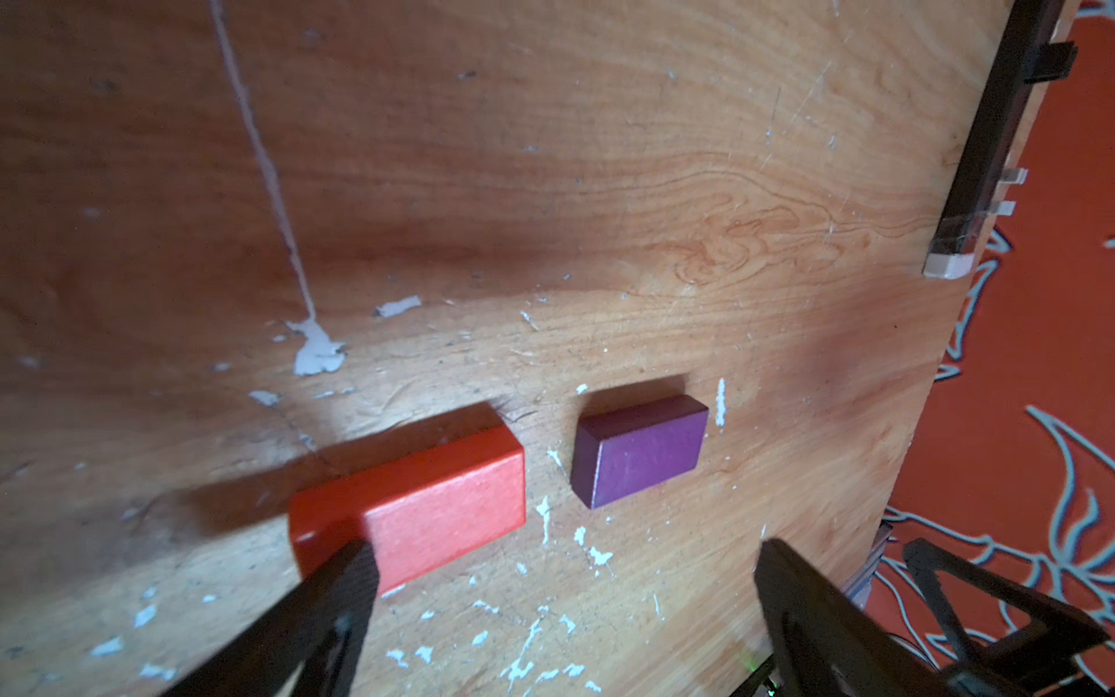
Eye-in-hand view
### Would a camera move just long enough to touch the purple block @ column 640, row 452 be too short to touch the orange-red block @ column 421, row 513?
No

### If we want the orange-red block @ column 421, row 513 and the purple block @ column 640, row 452 less likely to touch, which way should the purple block @ column 640, row 452 be nudged sideways in the picture, right or left?
Right

### Is the list [the purple block @ column 640, row 452, the orange-red block @ column 421, row 513] already sorted by image x from largest to smallest, with x growing rightward?
Yes

